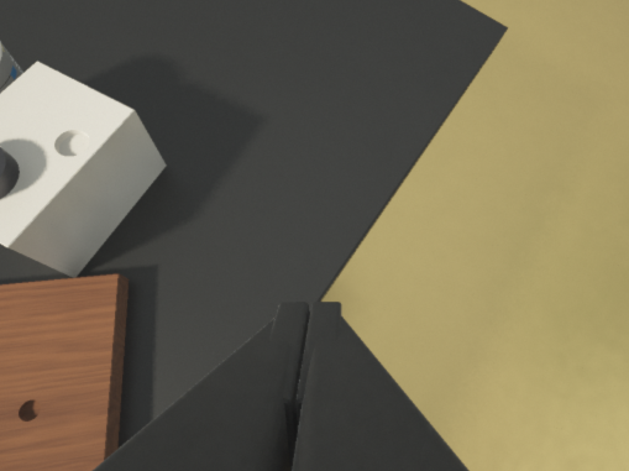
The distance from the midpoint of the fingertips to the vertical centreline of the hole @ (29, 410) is 146 millimeters.
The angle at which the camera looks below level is 70°.
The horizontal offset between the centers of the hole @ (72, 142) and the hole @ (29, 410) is 139 millimeters.
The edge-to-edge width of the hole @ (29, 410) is 11 millimeters.
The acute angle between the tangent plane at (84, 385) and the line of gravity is 90°.
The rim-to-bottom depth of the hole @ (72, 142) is 5 millimeters.
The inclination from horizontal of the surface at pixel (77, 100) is 0°.
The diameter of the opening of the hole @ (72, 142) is 18 millimeters.
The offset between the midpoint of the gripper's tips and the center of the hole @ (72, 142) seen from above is 174 millimeters.
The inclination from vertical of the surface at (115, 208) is 0°.
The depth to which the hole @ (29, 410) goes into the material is 4 millimeters.
